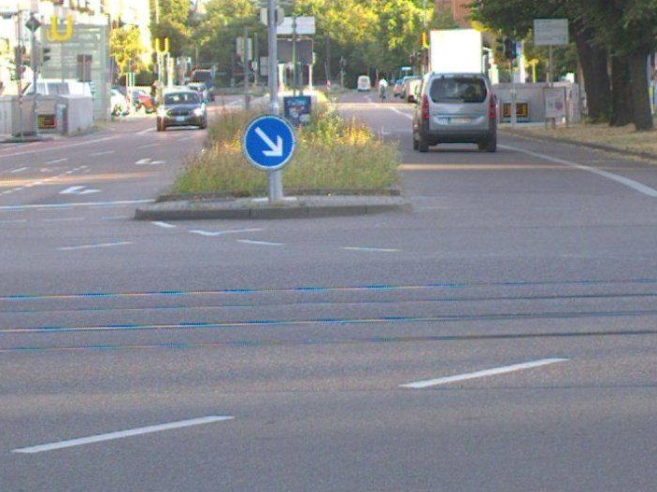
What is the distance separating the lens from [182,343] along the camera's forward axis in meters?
18.7

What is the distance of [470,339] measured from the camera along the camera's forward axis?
1832 centimetres

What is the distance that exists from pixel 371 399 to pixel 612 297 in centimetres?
638

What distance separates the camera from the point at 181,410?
48.7 feet

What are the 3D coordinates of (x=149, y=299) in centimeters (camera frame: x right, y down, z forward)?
(-123, 37, 2209)

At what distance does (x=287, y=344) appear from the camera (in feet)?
60.8

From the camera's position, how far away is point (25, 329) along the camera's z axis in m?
19.9

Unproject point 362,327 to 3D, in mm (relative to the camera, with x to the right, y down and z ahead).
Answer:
(201, 485, 19299)

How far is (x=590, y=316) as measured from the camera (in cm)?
1964

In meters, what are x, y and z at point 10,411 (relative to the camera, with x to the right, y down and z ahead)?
(-1.46, 0.76, 14.80)

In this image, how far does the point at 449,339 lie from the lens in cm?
1842

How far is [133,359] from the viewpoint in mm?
17556

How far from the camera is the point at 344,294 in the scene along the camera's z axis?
876 inches
